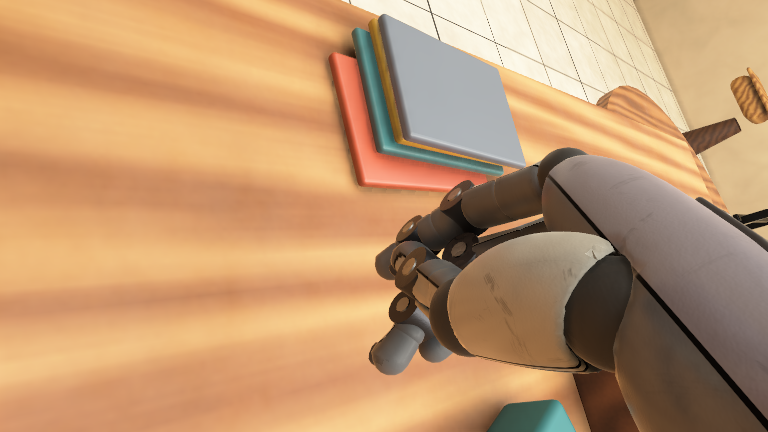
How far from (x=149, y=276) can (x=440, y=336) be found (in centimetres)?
13.1

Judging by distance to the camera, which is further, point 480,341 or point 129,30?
point 129,30

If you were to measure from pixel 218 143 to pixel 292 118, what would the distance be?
5.1 cm

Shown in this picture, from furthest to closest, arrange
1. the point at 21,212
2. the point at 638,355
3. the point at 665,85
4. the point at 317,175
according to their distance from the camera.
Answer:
1. the point at 665,85
2. the point at 317,175
3. the point at 21,212
4. the point at 638,355

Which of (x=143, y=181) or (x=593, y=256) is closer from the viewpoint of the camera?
(x=593, y=256)

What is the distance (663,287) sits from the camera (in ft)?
0.219

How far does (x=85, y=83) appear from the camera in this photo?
19.8cm

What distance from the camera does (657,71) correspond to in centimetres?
491.0

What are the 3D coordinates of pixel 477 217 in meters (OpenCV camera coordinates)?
(0.027, 0.000, 0.141)

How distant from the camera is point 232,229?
0.219 m

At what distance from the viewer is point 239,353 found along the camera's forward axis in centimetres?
20.1

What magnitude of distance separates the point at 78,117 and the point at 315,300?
12.7 cm

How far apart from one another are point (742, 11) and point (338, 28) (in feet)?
19.219

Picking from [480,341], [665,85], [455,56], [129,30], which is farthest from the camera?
[665,85]

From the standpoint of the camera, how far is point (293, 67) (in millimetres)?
282

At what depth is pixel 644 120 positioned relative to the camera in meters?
1.393

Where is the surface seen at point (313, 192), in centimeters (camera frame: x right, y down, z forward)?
(-3.8, -1.3, 25.9)

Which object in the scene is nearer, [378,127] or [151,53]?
[151,53]

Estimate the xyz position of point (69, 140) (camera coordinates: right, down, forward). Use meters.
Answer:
(-0.121, -0.029, 0.186)

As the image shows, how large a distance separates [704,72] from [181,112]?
19.321ft

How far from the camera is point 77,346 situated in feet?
0.540

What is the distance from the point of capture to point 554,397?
341 mm

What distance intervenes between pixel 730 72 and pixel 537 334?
5.901 metres
